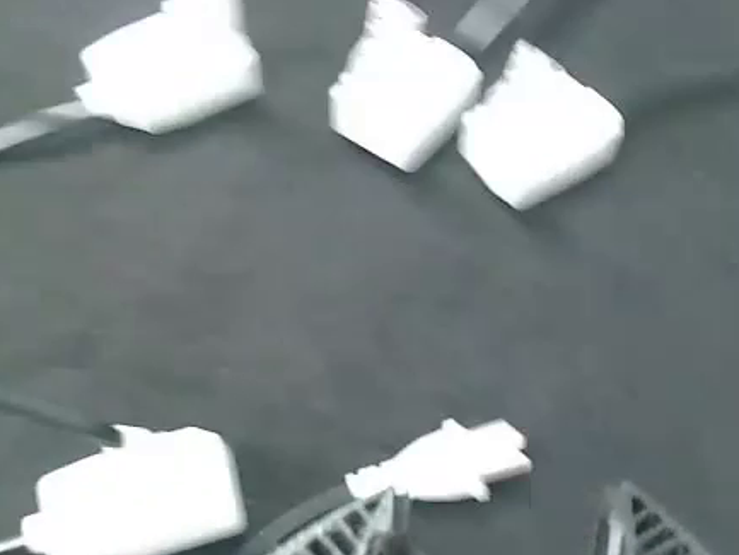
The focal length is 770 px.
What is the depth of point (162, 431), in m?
0.242
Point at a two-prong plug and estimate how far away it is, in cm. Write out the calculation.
Location: (439, 460)
Endpoints: (438, 429), (438, 501)
Size in pixels = 501 - 429 = 72 px
True size ≈ 2.3 cm
Depth = focal length · true size / size in pixels = 770 · 2.3 / 72 = 24.6 cm
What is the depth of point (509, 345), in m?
0.259
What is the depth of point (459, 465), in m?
0.241
